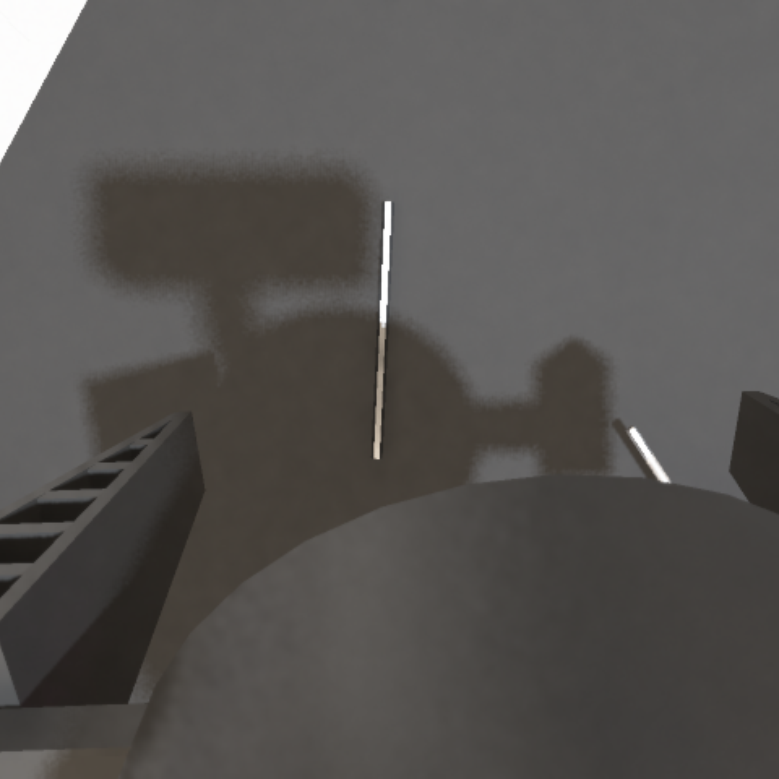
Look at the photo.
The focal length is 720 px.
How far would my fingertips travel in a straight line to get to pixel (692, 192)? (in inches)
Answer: 4.8 in.
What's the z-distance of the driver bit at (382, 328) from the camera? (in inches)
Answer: 8.2 in.
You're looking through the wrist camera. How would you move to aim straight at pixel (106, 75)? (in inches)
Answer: Left: 3.7 in and up: 2.5 in.
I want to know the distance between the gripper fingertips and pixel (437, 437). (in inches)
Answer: 3.3 in.
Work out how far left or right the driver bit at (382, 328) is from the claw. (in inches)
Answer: Left: 0.7 in.
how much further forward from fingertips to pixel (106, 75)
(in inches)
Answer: 4.0 in.
